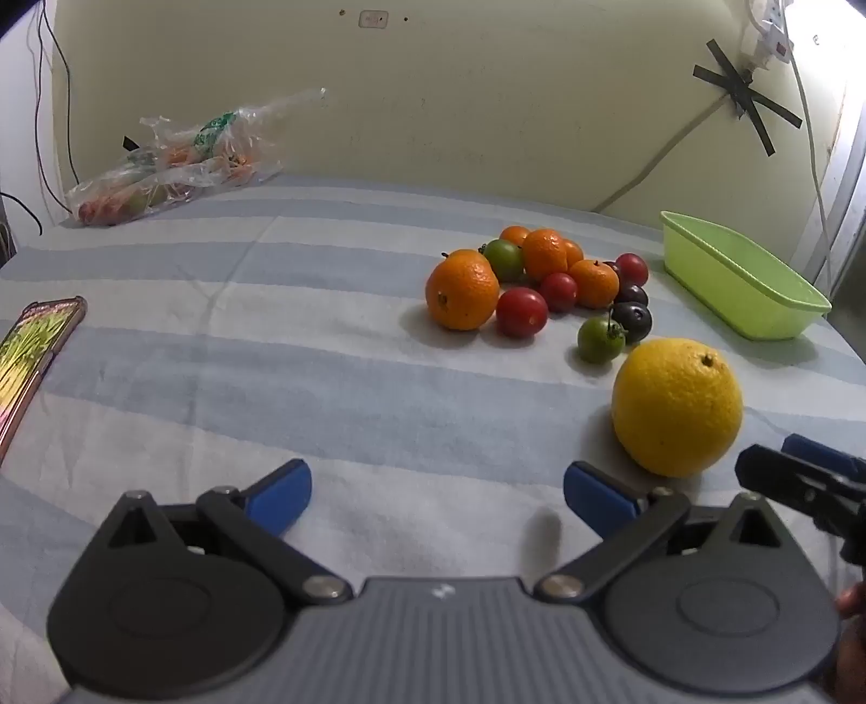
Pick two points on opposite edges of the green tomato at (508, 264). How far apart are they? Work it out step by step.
Physical size: about 3.3 cm
Edge pixels: (494, 240), (518, 280)
Size in the image = sqrt((518 - 494)^2 + (280 - 240)^2) = 47 px
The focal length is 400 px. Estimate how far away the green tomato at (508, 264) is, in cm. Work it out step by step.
Depth = focal length * physical size / size in the image = 400 * 3.3 / 47 = 28.1 cm
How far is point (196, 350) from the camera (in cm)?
19.1
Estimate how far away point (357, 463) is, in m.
0.157
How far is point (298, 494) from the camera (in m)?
0.128
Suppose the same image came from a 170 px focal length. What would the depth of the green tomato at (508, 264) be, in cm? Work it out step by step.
Depth = focal length * physical size / size in the image = 170 * 3.3 / 47 = 11.9 cm
